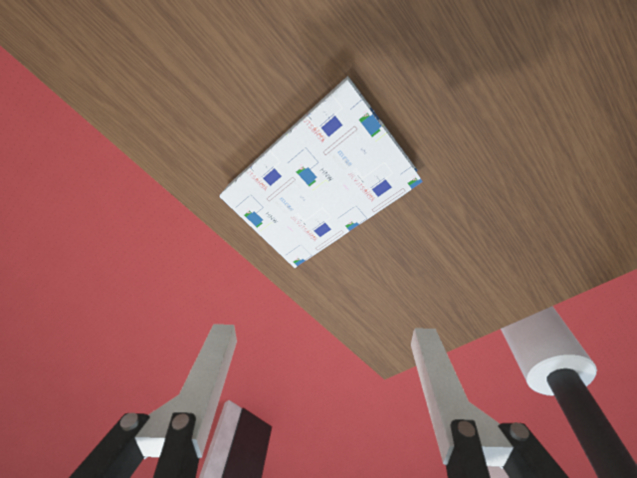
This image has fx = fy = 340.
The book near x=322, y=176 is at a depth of 34.2 cm.
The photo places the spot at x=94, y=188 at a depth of 118.1 cm.
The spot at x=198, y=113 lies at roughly 35.0 cm from the camera.
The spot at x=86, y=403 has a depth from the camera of 193.9 cm.
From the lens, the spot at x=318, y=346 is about 150.8 cm away.
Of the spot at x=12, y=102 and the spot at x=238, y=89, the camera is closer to the spot at x=238, y=89.
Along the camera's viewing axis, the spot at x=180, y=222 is 122.4 cm out.
